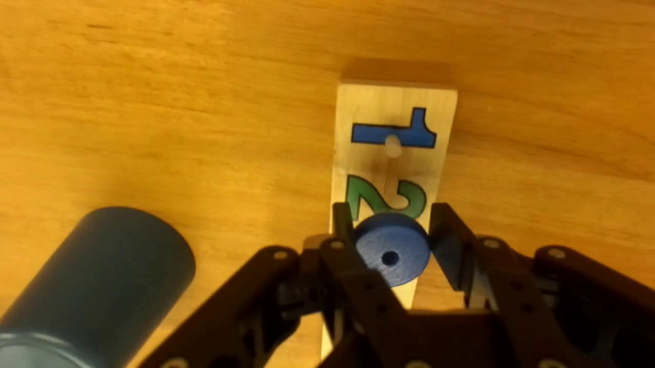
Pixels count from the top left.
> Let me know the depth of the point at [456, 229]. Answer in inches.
5.6in
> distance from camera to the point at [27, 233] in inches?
9.5in
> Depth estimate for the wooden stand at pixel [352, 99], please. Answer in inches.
6.7in
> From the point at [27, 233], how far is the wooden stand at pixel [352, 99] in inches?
8.9in
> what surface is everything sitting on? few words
a wood-grain tabletop
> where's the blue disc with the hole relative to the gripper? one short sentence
The blue disc is held between the gripper's fingers.
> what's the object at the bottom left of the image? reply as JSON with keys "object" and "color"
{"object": "cylinder", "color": "dark grey-green"}
